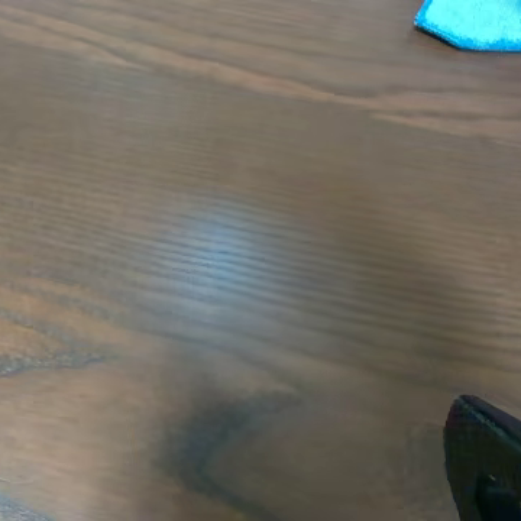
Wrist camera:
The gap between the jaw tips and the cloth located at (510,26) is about 14.6in.
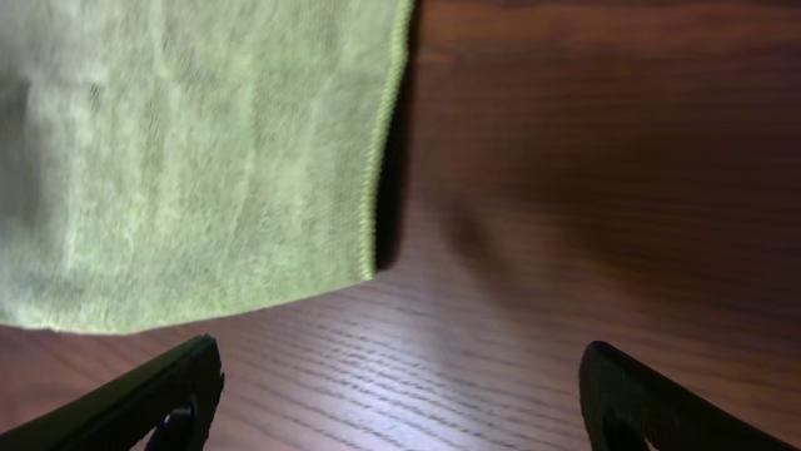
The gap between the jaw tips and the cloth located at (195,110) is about 6.8in.
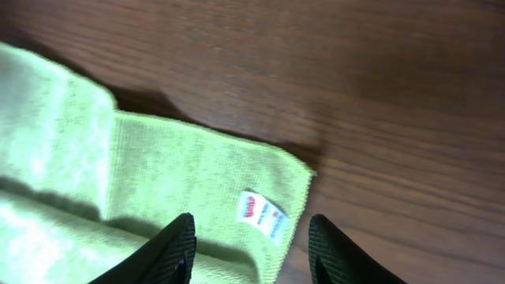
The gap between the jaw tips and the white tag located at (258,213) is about 3.2in.
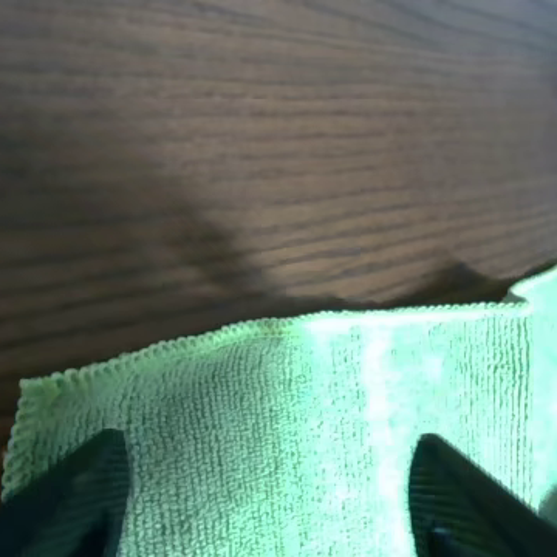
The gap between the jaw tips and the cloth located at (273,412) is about 1.2in.
